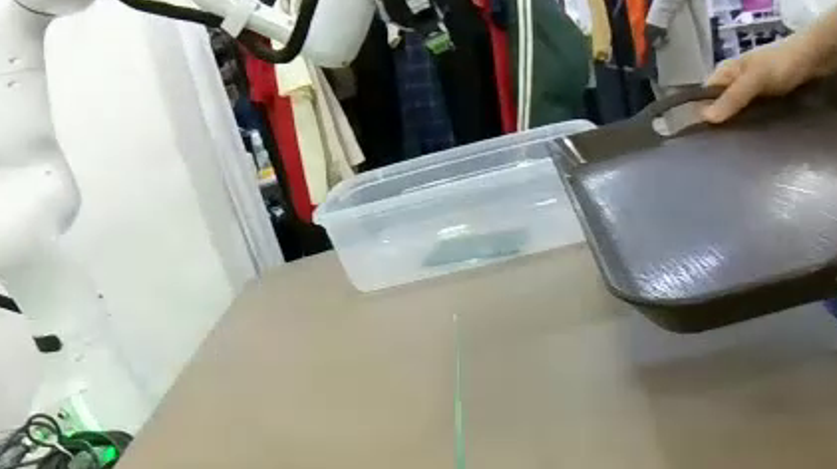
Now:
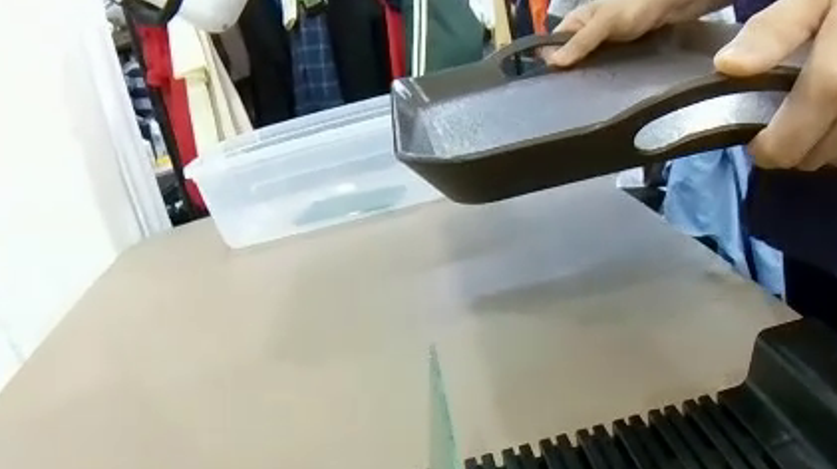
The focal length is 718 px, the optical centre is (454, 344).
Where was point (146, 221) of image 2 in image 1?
[251, 235]
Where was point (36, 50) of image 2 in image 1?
[138, 69]
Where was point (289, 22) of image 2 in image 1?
[394, 41]
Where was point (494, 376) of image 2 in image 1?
[644, 462]
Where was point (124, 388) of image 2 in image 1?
[268, 448]
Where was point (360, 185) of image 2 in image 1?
[484, 227]
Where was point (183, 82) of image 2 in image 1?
[288, 100]
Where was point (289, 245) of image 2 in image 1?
[418, 291]
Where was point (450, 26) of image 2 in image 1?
[555, 45]
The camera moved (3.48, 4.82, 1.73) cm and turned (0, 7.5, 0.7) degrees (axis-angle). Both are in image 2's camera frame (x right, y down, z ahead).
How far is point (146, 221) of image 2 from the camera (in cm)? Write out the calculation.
Match in image 1: (251, 235)
Lens distortion: too large to triangulate
Estimated depth: about 205.0 cm
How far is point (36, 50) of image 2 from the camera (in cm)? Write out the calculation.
Match in image 1: (138, 69)
Lens distortion: too large to triangulate
Estimated depth: about 157.3 cm
